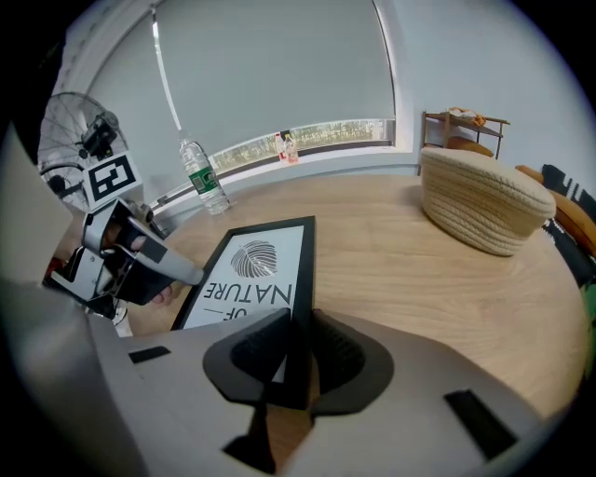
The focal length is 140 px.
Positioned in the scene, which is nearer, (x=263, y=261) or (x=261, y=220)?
(x=263, y=261)

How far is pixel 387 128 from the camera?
1031 mm

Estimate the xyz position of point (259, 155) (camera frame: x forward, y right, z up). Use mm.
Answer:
(1167, -387, 754)

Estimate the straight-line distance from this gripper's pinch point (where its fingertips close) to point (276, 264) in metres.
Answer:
0.049

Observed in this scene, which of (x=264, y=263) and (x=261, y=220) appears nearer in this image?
(x=264, y=263)

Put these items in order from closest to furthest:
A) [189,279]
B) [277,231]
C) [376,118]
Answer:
[189,279], [277,231], [376,118]

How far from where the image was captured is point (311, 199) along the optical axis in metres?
0.289

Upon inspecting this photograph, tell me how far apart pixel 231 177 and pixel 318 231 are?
1270mm

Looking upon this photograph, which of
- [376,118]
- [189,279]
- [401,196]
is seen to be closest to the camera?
[189,279]

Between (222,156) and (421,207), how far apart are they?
148.4 centimetres

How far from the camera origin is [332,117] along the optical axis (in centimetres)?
90.6

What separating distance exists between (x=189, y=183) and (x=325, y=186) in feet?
5.104

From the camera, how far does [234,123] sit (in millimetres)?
891

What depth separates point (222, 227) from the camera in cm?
27.8

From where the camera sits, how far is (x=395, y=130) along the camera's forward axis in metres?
0.971

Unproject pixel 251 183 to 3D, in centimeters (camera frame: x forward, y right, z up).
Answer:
(102.2, -38.3, 40.9)

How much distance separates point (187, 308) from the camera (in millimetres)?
122

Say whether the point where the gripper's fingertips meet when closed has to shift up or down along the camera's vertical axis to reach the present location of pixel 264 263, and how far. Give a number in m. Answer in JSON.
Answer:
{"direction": "up", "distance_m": 0.024}

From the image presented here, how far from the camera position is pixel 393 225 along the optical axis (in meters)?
0.183

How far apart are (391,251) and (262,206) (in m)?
0.272

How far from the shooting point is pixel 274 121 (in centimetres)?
91.0

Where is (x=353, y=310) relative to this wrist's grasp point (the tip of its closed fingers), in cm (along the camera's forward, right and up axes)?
(0.6, 5.3, -1.3)

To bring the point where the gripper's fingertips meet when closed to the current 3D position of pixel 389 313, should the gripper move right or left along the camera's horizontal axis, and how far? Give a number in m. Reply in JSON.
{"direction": "right", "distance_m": 0.085}

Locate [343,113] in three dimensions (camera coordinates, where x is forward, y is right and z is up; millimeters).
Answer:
(883, 334, 984)

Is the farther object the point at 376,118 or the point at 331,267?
the point at 376,118

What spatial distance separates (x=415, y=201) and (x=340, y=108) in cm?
114.8

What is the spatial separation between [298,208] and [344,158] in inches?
35.42
